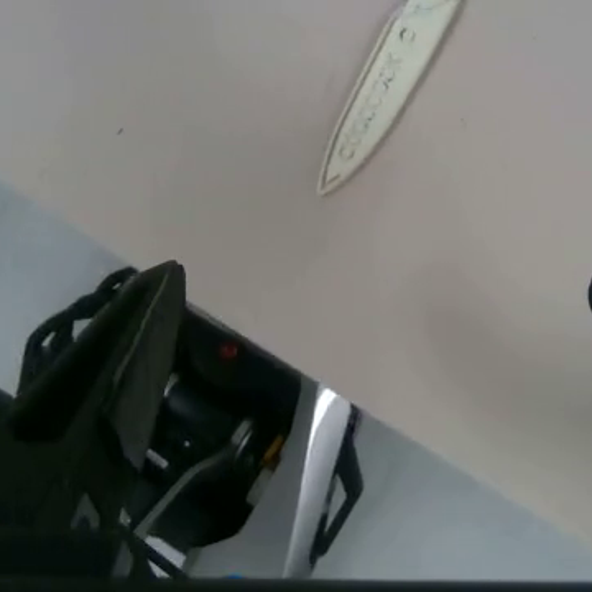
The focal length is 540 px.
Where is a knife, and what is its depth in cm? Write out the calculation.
Location: (387, 83)
Opposite edges: (357, 80), (405, 105)
Span in the image = √((405 − 357)² + (105 − 80)²) = 54 px
Physical span ≈ 2.9 cm
Depth = focal length × physical span ÷ span in the image = 540 × 2.9 ÷ 54 = 29.0 cm
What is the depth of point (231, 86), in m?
0.290
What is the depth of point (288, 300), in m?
0.283
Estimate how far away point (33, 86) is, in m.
0.304
